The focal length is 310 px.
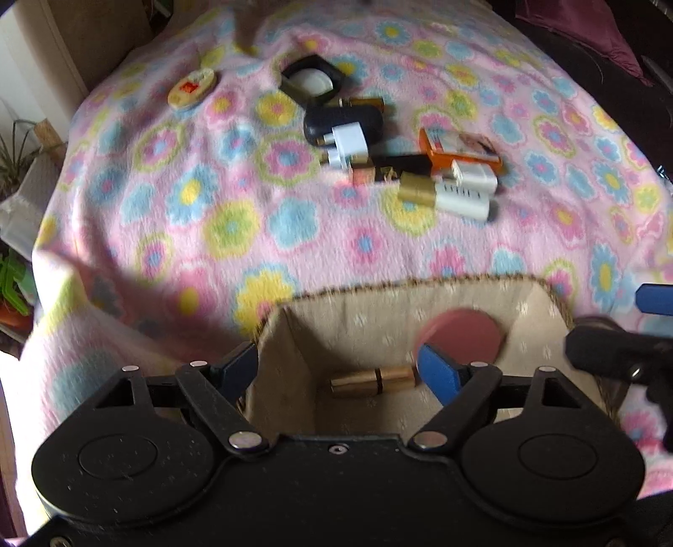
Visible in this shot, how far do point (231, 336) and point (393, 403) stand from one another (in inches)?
5.58

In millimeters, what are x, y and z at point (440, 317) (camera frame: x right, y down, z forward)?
(76, 33, 226)

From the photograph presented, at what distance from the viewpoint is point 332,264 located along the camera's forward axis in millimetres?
236

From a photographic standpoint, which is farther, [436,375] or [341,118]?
[341,118]

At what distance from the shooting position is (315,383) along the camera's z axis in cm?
24.9

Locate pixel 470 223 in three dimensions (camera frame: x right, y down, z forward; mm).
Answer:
(113, -43, 252)

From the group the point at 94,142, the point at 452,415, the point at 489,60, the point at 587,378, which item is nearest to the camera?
the point at 452,415

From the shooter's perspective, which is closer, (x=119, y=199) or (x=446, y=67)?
(x=119, y=199)

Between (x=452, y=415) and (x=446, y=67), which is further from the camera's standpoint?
(x=446, y=67)

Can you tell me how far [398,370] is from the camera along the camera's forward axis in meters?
0.245

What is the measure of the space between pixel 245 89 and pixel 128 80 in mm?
230

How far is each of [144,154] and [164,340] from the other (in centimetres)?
22.1

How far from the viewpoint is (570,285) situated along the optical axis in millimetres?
233

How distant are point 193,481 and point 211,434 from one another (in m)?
0.019

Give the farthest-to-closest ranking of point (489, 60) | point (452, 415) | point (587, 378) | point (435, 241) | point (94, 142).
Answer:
point (489, 60) > point (94, 142) > point (435, 241) > point (587, 378) > point (452, 415)

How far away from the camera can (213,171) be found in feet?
0.923

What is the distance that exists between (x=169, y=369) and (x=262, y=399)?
6.2cm

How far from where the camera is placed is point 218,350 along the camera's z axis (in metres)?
0.231

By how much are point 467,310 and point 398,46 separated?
0.407 metres

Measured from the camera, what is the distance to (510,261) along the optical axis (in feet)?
0.799

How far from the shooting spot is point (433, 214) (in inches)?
9.97

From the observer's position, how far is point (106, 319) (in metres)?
0.162

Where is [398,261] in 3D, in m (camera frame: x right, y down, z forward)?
(0.046, -0.010, 0.240)
